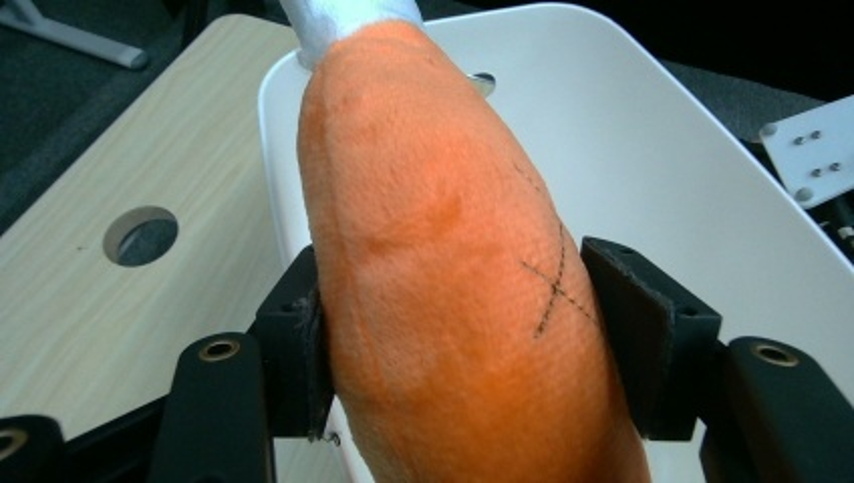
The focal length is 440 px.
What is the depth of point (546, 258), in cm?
7.6
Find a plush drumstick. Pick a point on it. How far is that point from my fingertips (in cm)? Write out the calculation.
Where the fingertips would meet: at (464, 270), depth ≈ 11.4 cm
Plush drumstick: at (478, 387), depth ≈ 6.8 cm
Ahead = object depth - fingertip depth = 6.8 - 11.4 = -4.6 cm
Right of the fingertips ≈ -0.2 cm
Down from the fingertips ≈ 1.5 cm
Straight-line distance = √(ahead² + right² + down²) = √((-4.6)² + (-0.2)² + 1.5²) = 4.8 cm
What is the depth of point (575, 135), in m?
0.264
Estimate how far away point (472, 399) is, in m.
0.067
